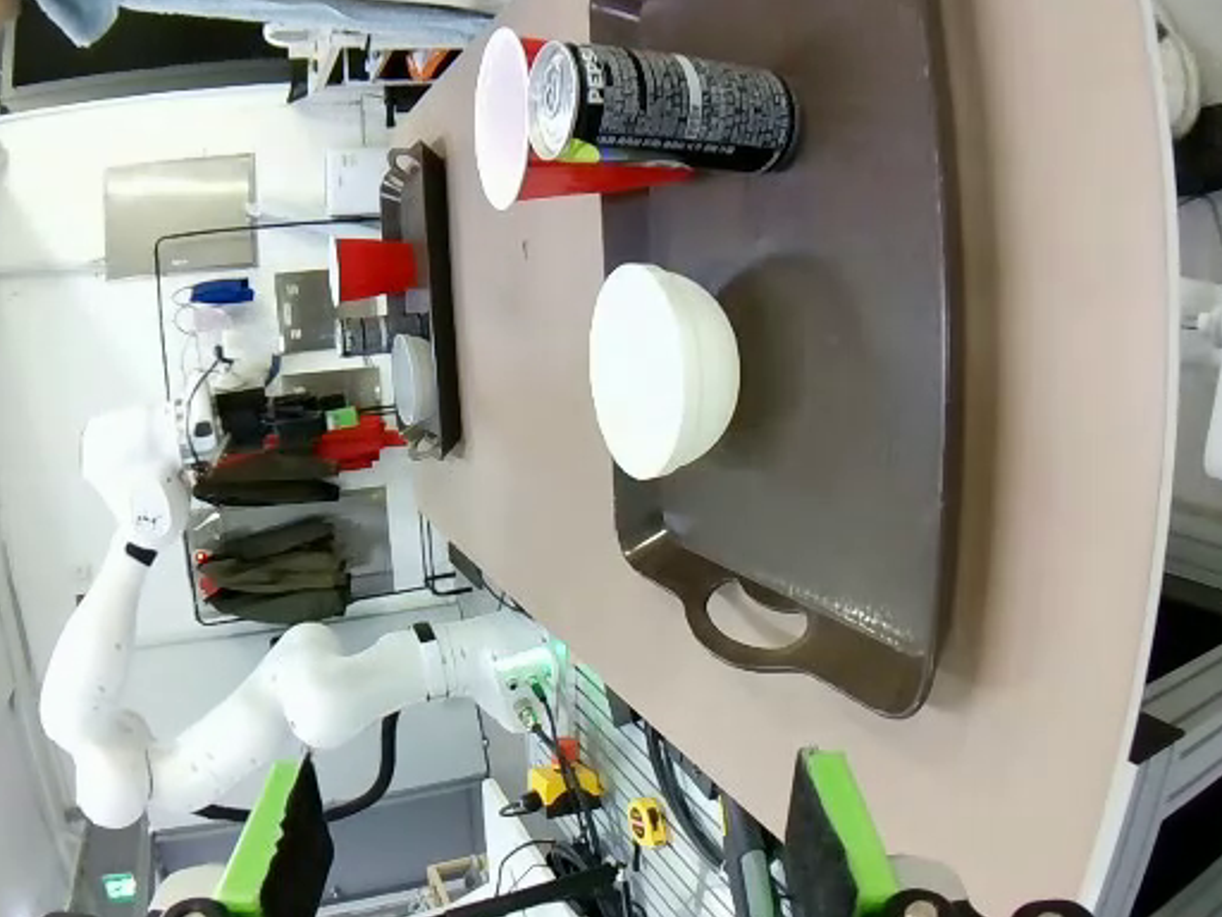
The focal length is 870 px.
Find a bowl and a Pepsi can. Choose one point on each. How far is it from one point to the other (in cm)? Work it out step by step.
Bowl: at (664, 371), depth ≈ 40.7 cm
Pepsi can: at (664, 108), depth ≈ 32.5 cm
Gap across the image ≈ 9.7 cm
Depth gap = 40.7 − 32.5 = 8.2 cm
Distance = √(gap across the image² + depth gap²) = √(9.7² + 8.2²) = 12.7 cm
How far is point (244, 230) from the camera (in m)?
4.070
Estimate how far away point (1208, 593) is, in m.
0.756
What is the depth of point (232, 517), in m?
4.616
